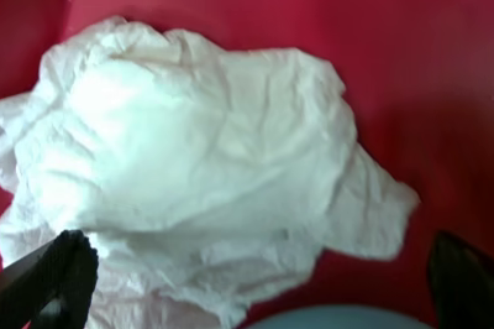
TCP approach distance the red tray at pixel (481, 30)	2.5 centimetres
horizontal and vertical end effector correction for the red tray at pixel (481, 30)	5.4 centimetres to the right, 4.7 centimetres up
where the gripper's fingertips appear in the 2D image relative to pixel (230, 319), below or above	above
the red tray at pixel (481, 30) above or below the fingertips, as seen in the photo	above
